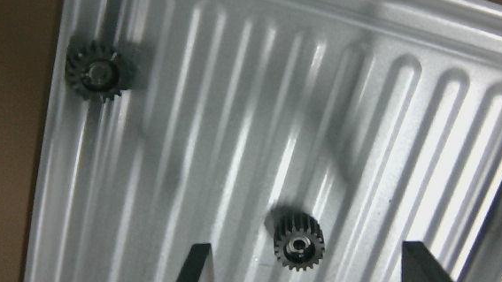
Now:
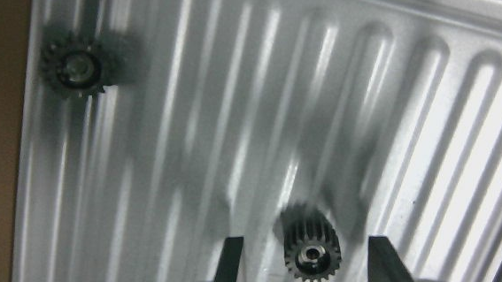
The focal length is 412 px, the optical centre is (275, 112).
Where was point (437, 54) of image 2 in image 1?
[411, 70]
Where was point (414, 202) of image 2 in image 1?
[390, 201]
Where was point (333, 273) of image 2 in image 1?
[317, 262]
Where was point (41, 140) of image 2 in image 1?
[60, 136]
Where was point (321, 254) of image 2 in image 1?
[307, 245]
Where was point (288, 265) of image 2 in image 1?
[277, 254]
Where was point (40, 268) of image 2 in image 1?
[51, 253]
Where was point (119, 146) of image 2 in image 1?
[129, 143]
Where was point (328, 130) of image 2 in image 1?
[316, 134]
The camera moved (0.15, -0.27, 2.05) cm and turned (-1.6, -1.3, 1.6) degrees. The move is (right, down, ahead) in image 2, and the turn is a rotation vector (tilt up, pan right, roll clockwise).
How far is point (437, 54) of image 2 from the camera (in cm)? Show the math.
Match in image 1: (411, 70)
Lens distortion: small
With the camera's turn undone = (411, 70) rotated by (1.6, 1.3, -1.6) degrees = (421, 54)
Parallax in x = 421 - 437 = -16 px
Pixels from centre = 421 - 275 = 146 px
Depth = (focal length · move right - pixels from centre · move ahead) / parallax = (412 · 0.15 - 146 · 2.05) / (-16) = (61.8 - 299.3) / (-16) = -237.5 / (-16) = 14.8 cm
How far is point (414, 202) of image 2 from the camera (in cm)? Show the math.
Match in image 1: (390, 201)
Lens distortion: small
With the camera's turn undone = (390, 201) rotated by (1.6, 1.3, -1.6) degrees = (402, 186)
Parallax in y = 186 - 202 = -16 px
Pixels from centre = 186 - 112 = 74 px
Depth = (focal length · move down - pixels from centre · move ahead) / parallax = (412 · (-0.27) - 74 · 2.05) / (-16) = (-111.24 - 151.7) / (-16) = -262.94 / (-16) = 16.4 cm
